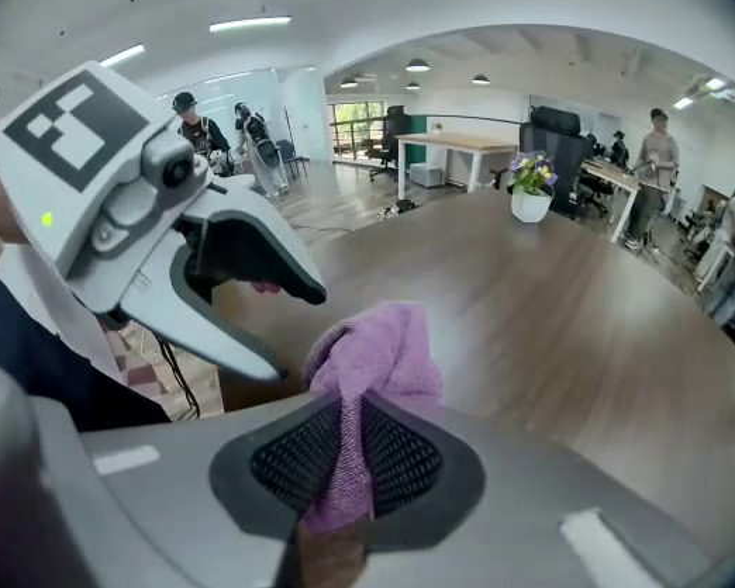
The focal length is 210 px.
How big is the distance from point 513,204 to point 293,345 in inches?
21.64

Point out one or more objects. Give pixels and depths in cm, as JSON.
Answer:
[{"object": "cloth", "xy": [376, 359], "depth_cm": 11.8}]

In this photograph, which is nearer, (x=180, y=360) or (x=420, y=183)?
(x=180, y=360)

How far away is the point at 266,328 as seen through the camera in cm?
25.5

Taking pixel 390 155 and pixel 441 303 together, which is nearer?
pixel 441 303

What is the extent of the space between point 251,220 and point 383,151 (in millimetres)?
3633

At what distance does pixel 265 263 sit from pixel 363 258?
225mm

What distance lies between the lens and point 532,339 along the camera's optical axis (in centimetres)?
21.5

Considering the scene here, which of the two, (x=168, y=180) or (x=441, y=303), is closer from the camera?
(x=168, y=180)

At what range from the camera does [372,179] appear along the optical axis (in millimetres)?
3308

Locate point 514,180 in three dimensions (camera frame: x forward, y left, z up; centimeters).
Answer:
(38.2, -32.4, 24.4)

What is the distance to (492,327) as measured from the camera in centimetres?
23.5

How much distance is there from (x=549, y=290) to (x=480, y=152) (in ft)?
5.944

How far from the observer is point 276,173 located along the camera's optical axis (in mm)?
3020

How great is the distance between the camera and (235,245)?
5.36 inches

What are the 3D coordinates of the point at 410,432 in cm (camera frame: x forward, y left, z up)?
(7.0, -1.6, -5.1)

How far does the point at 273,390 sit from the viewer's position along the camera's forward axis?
0.196m

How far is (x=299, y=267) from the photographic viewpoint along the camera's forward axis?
0.141 metres
